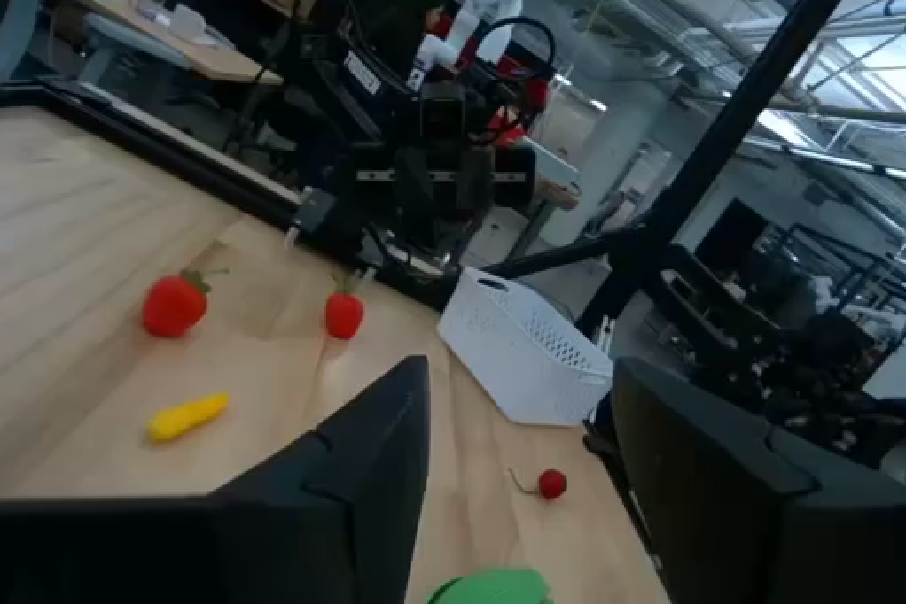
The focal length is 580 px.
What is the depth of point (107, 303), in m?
0.405
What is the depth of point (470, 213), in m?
0.592
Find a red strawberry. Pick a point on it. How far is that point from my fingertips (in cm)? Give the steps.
Where the fingertips would meet: pixel (525, 391), depth ~ 11.0 cm
Red strawberry: pixel (174, 310), depth ~ 40.8 cm
Ahead = object depth - fingertip depth = 40.8 - 11.0 = 29.8 cm
Right of the fingertips ~ -22.3 cm
Down from the fingertips ~ -0.5 cm
Total distance = sqrt(ahead**2 + right**2 + down**2) = sqrt(29.8**2 + (-22.3)**2 + (-0.5)**2) = 37.2 cm
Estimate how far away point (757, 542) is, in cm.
6.4
